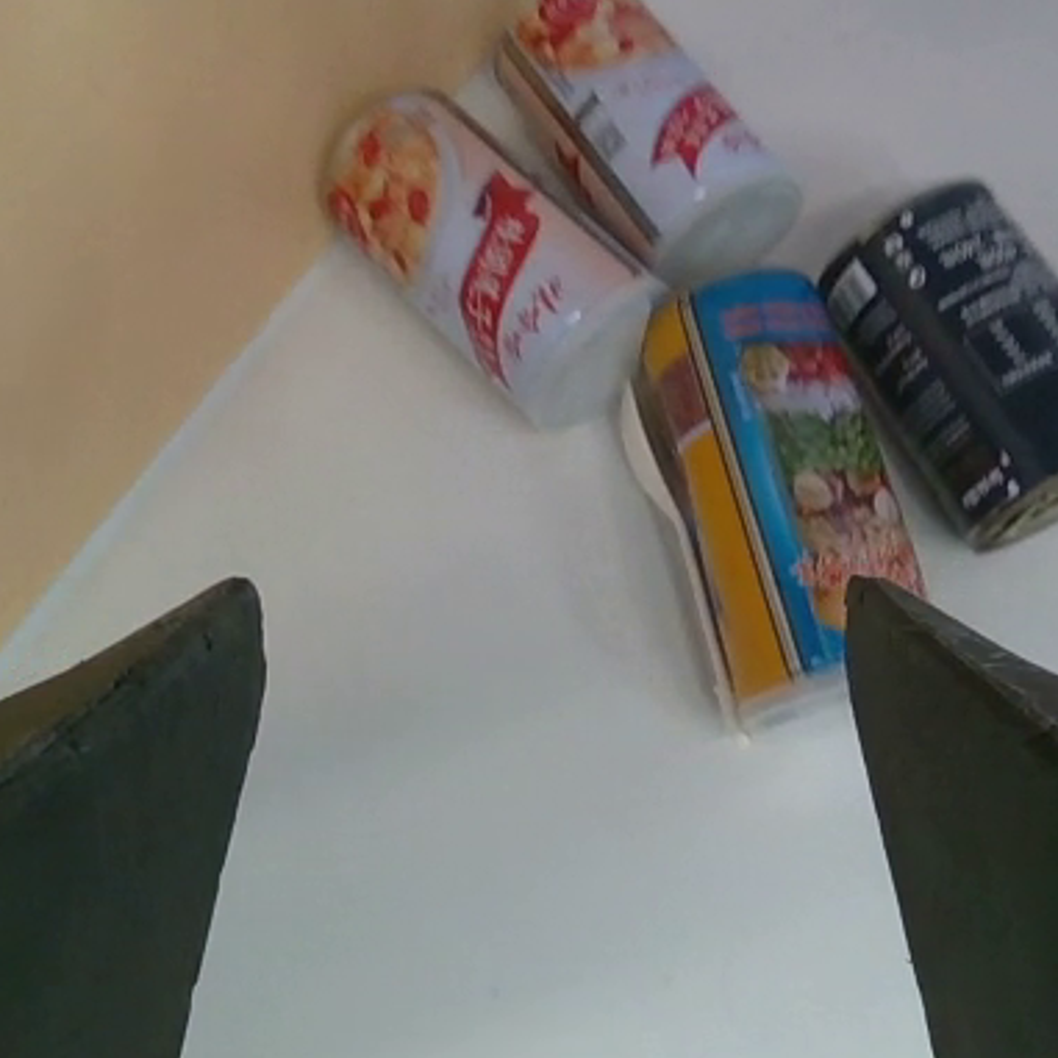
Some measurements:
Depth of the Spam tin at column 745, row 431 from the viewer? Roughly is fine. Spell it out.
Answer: thirty-three centimetres
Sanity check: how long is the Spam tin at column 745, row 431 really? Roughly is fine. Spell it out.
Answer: thirteen centimetres
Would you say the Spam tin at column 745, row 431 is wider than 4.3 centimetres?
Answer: yes
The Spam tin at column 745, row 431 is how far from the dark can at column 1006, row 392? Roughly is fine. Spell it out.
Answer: eight centimetres
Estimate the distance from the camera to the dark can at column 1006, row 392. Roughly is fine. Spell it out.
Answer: thirty-three centimetres
